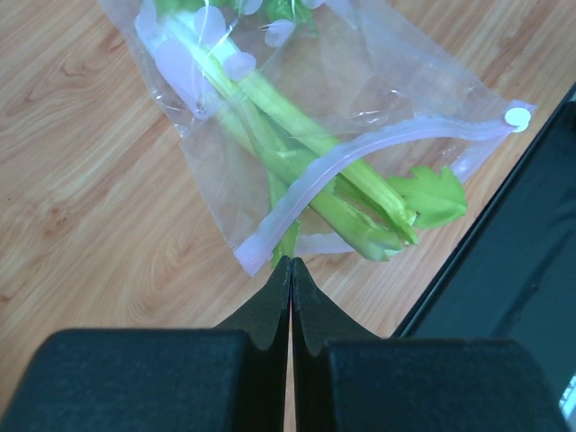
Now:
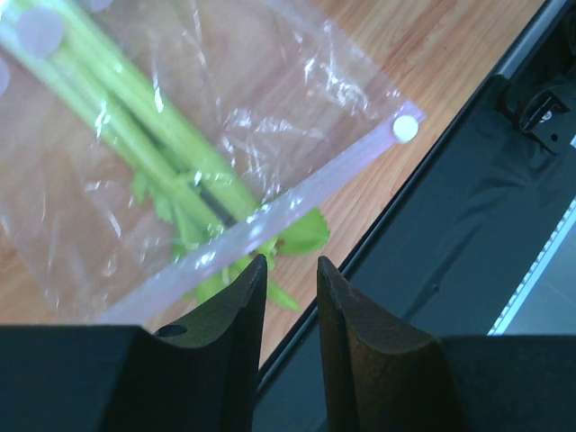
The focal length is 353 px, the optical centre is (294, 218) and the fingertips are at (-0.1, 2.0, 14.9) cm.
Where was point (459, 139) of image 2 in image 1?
[541, 155]
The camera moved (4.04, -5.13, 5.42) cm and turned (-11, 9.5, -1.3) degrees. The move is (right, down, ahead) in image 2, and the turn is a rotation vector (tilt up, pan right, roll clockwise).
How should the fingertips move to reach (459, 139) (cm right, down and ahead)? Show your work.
Same point in image 1: (541, 155)
Lens distortion: small
With the camera's turn undone = (541, 155) rotated by (11, -9.5, 1.3) degrees = (474, 96)
Shift in y = 96 − 139 = -43 px
Pixels from centre = 96 − 218 = -122 px
Depth = (focal length × move down − pixels from centre × move ahead) ÷ shift = (353 × (-5.13) − (-122) × 5.42) ÷ (-43) = (-1810.89 − (-661.24)) ÷ (-43) = -1149.65 ÷ (-43) = 26.7 cm
Right of the camera = (x − centre x) × depth ÷ focal length = (459 − 294) × 26.7 ÷ 353 = 12.5 cm
Down from the camera = (y − centre y) × depth ÷ focal length = (139 − 218) × 26.7 ÷ 353 = -6.0 cm
Offset = (right, down, depth) − fingertips = (12.5, -6.0, 26.7) − (-0.1, 2.0, 14.9) = (12.6, -8.0, 11.8) cm
Would closing now pinch that exact spot? no
